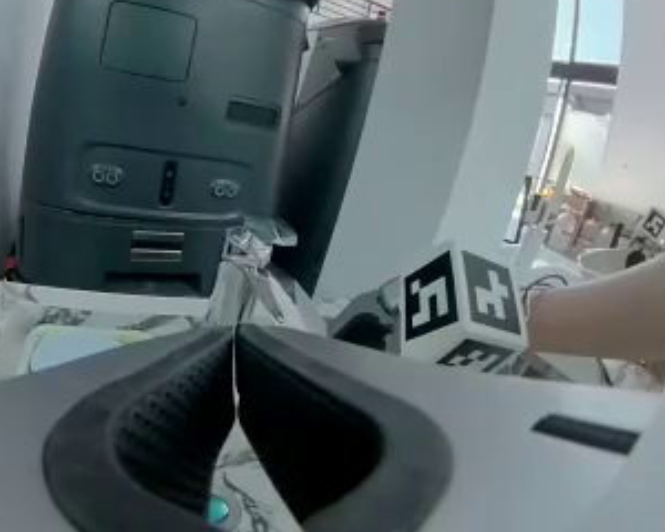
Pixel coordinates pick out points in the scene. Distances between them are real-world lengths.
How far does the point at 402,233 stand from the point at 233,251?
0.358m

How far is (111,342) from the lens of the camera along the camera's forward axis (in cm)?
26.6

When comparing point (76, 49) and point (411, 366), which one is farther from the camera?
point (76, 49)

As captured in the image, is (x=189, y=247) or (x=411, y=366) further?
(x=189, y=247)

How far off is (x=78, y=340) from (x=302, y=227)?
835mm

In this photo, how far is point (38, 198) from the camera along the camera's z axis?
1.453ft

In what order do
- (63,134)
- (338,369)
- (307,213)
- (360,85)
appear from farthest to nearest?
(307,213) > (360,85) > (63,134) > (338,369)

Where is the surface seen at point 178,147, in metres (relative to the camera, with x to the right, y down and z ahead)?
(-0.270, -0.205, 0.520)

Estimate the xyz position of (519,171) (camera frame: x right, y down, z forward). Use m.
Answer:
(0.327, -0.143, 0.555)

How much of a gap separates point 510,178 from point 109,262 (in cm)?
73.5

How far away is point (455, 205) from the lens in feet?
1.632

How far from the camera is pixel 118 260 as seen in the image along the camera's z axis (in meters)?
0.558

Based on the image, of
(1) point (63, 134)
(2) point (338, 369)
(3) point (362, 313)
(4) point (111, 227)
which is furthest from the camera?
(4) point (111, 227)

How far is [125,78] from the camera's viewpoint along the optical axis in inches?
16.20

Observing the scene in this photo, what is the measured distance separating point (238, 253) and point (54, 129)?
18.08 inches

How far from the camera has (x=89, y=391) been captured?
6.5 cm

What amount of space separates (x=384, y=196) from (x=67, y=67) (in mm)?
599

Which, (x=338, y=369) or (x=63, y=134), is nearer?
(x=338, y=369)

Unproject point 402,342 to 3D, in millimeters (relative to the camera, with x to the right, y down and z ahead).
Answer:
(49, 54, 250)

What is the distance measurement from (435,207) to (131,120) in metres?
0.514

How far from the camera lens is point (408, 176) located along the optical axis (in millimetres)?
547

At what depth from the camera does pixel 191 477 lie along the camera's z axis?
9.2cm

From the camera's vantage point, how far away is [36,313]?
0.774ft
